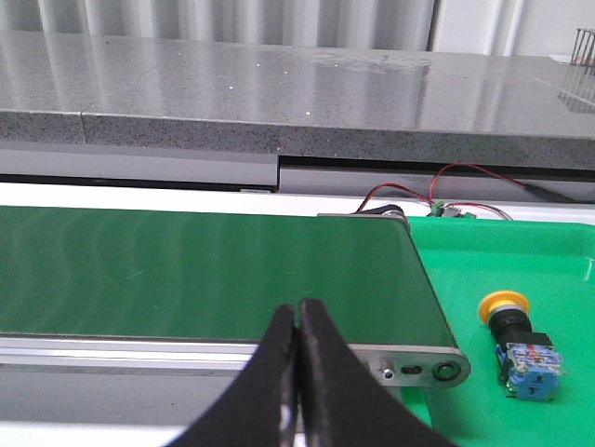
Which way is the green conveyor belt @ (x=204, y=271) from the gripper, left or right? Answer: The green conveyor belt @ (x=204, y=271)? left.
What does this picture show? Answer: It shows a dark green, metal-edged conveyor-like platform beside a bright green surface holding a small object with yellow, black and blue parts.
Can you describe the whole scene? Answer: A dark green flat panel with silver metal edges fills much of the view, and a brighter green surface lies to its right with a small yellow, black and blue object on it. Red and black wires run behind the panel. A grey speckled slab stretches across the background, and a dark, blurry pointed shape sticks up from the bottom edge in the foreground.
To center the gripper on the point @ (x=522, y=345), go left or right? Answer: I'm going with right.
